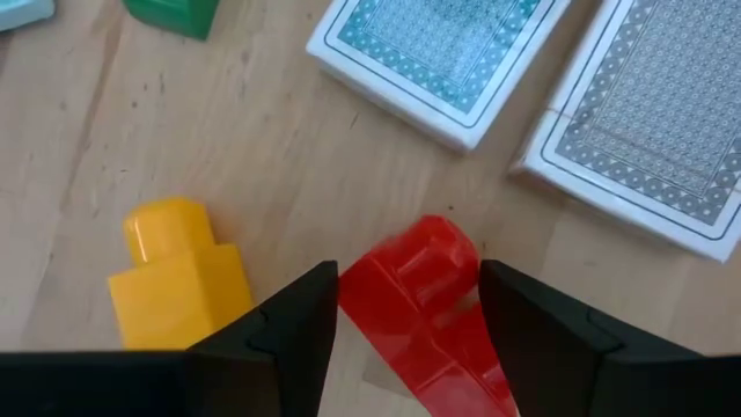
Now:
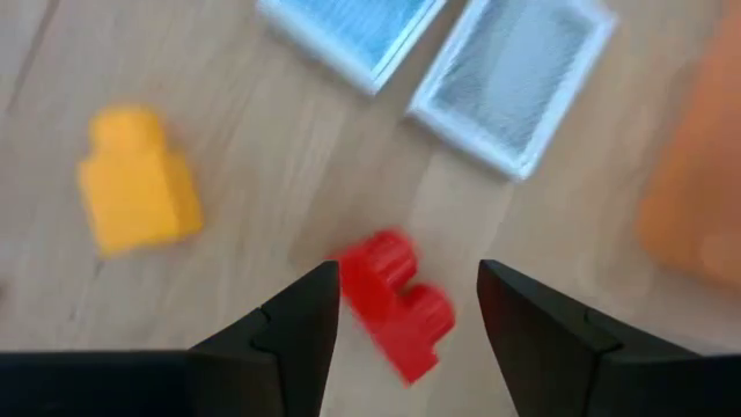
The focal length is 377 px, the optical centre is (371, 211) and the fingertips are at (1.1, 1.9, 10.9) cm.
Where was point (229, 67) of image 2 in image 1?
[285, 123]
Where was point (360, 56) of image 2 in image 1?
[446, 101]
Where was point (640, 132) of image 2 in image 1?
out of view
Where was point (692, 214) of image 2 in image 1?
out of view
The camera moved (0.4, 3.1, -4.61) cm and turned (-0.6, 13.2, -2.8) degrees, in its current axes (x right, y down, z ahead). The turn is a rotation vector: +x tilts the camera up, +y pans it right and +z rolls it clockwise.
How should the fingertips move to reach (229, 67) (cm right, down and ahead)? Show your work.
In image 1: (285, 123)
Lens distortion: small
Corrected for the turn = (285, 123) rotated by (0.6, -13.2, 2.8) degrees = (191, 105)
Shift in x = 191 - 229 = -38 px
Pixels from centre = 191 - 371 = -180 px
Depth = (focal length · move right - pixels from centre · move ahead) / shift = (377 · 0.4 - (-180) · (-4.61)) / (-38) = (150.8 - 829.8) / (-38) = -679 / (-38) = 17.9 cm
Right of the camera = (x - centre x) · depth / focal length = (229 - 371) · 17.9 / 377 = -6.7 cm
Down from the camera = (y - centre y) · depth / focal length = (67 - 211) · 17.9 / 377 = -6.8 cm
From the fingertips = (right, down, depth) - fingertips = (-6.7, -6.8, 17.9) - (1.1, 1.9, 10.9) = (-7.8, -8.7, 7.0) cm
Is that point where the fingertips would close? no
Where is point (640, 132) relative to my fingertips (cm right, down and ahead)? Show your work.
In image 1: out of view, so can't triangulate
Depth ≈ 20.7 cm
Right of the camera ≈ 15.0 cm
Down from the camera ≈ -4.4 cm
From the fingertips = (right, down, depth) - fingertips = (15.0, -4.4, 20.7) - (1.1, 1.9, 10.9) = (13.9, -6.3, 9.8) cm
Is that point where the fingertips would close? no
